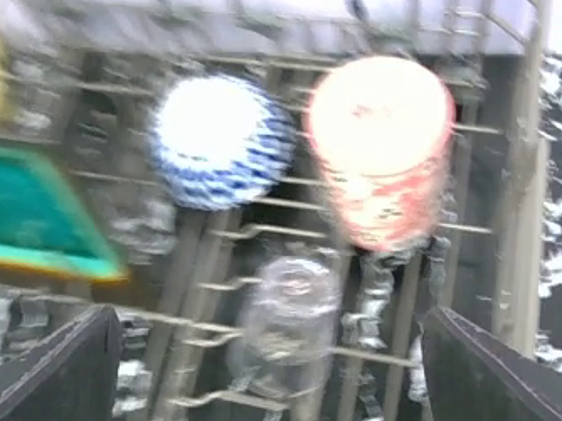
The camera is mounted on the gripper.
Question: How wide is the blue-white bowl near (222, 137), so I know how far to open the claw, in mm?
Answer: ~112 mm.

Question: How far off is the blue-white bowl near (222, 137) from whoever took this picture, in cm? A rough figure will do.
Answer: ~49 cm.

